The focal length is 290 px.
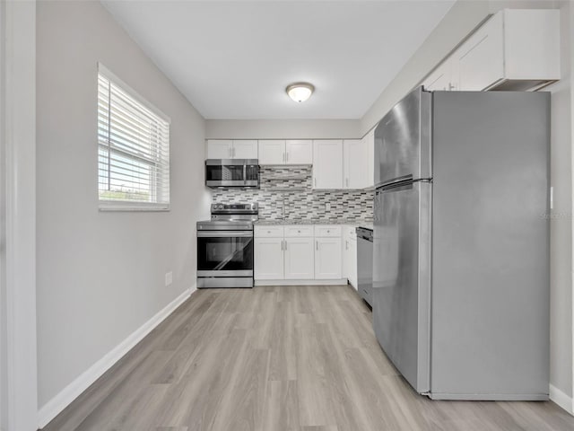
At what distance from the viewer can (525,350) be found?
153cm

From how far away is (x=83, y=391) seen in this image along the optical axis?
5.39 ft

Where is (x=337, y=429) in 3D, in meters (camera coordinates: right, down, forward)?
(0.24, 1.00, 1.35)

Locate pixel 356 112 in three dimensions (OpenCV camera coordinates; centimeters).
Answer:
(97, -143, 401)

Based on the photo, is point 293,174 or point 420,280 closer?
point 420,280

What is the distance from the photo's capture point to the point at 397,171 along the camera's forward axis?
179cm

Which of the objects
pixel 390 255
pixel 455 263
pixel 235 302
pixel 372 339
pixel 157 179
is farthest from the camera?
pixel 235 302

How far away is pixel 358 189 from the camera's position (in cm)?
434

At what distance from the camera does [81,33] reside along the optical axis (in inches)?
66.4

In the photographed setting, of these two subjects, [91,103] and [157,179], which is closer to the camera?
[91,103]

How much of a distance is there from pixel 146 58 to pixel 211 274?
8.43 ft

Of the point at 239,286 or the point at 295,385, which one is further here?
the point at 239,286

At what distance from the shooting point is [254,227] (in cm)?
401

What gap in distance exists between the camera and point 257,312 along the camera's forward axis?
2941 mm

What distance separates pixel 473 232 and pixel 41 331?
2.26 m

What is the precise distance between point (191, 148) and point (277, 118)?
133 centimetres

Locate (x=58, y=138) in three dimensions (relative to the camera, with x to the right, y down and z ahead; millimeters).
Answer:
(-1203, -404, 1518)

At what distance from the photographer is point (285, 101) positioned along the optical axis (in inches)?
140

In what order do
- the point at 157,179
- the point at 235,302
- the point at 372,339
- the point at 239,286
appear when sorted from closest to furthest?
the point at 372,339 < the point at 157,179 < the point at 235,302 < the point at 239,286

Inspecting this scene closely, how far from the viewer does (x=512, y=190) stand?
155 cm

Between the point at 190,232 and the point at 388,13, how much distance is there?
119 inches

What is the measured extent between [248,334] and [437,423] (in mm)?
1461

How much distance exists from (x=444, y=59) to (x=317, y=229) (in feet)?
8.04
